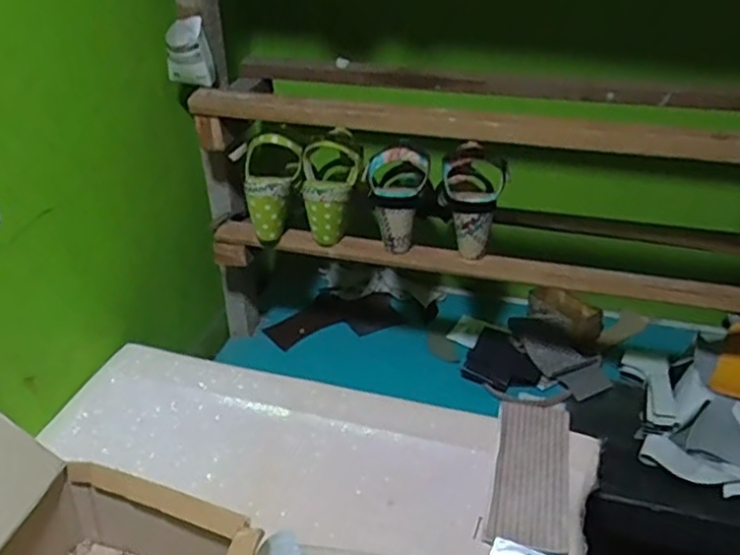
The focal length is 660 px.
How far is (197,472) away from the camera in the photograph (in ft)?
2.381

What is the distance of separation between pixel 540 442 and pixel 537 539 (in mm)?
118

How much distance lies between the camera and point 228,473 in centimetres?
72.6

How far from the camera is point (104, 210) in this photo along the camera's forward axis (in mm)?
821

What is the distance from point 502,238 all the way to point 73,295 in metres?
0.646

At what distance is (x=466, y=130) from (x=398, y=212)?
0.136m

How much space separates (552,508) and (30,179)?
2.121 feet

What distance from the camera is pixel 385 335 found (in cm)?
116.7

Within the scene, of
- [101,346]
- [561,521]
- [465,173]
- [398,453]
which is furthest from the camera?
[465,173]

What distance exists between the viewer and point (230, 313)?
1142mm

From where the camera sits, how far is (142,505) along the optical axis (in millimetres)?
587

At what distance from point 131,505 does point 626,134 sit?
25.42 inches

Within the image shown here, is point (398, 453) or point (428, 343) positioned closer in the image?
point (398, 453)

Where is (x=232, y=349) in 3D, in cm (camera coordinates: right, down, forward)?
(-24.1, 12.7, 115.9)

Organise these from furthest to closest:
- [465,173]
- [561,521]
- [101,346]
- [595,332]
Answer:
[595,332], [465,173], [101,346], [561,521]

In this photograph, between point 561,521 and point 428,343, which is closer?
point 561,521

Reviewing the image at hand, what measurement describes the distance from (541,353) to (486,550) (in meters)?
0.456

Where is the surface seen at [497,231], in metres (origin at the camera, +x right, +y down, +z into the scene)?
(0.205, -0.073, 1.062)

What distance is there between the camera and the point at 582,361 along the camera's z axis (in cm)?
106.8

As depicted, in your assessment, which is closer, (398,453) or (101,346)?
(398,453)

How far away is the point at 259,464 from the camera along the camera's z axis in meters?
0.734

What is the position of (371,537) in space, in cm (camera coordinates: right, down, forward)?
(0.1, 26.3, 66.8)

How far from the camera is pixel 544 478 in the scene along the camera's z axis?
71.5 centimetres
